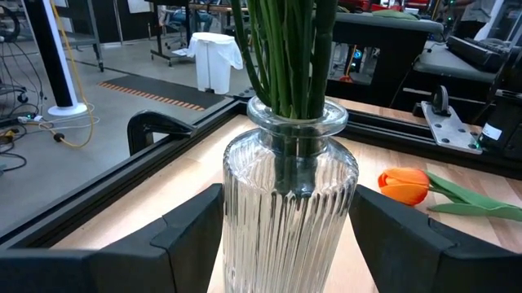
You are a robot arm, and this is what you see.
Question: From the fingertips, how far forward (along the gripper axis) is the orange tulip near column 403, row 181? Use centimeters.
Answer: 12.3 cm in the pointing direction.

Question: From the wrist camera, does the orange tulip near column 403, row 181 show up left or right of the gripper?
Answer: It's right for the orange tulip near column 403, row 181.

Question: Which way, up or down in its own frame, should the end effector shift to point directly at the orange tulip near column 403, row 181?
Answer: Go down.

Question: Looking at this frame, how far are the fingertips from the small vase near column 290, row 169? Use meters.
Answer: Roughly 0.022 m.

